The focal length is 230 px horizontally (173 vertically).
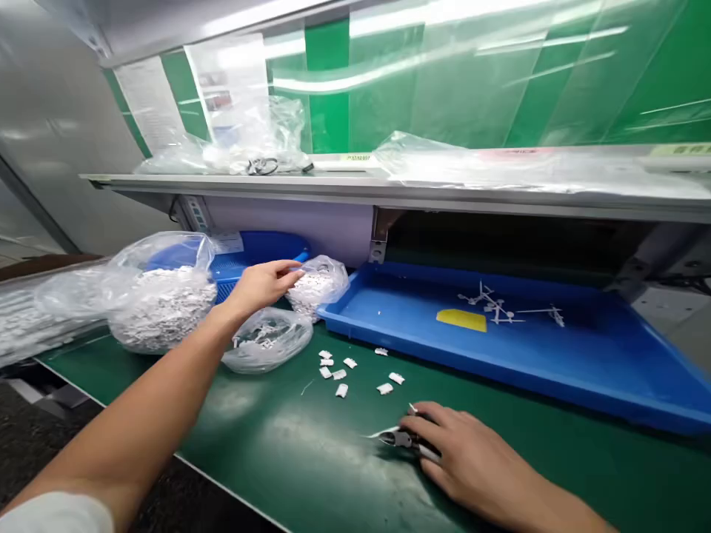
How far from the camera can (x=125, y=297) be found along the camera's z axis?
0.32 metres

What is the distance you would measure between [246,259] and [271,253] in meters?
0.10

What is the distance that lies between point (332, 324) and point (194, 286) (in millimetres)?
282

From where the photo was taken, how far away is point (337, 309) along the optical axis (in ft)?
1.79

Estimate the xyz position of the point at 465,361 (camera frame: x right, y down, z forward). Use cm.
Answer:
(17.4, 20.1, 39.2)

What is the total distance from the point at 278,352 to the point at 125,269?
1.029 ft

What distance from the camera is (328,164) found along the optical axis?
0.55 m

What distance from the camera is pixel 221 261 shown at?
0.74 metres

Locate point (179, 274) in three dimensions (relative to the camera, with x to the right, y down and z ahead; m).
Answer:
(-0.334, 0.019, 0.417)

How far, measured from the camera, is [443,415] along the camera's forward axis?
0.30 metres

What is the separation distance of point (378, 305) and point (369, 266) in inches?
7.88

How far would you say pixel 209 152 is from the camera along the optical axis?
49.3 cm

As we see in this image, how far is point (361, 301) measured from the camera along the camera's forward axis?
60.3cm

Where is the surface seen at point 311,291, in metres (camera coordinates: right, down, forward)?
(-0.099, 0.075, 0.522)

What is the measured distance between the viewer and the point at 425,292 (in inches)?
26.16

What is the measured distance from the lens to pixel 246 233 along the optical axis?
2.530 feet
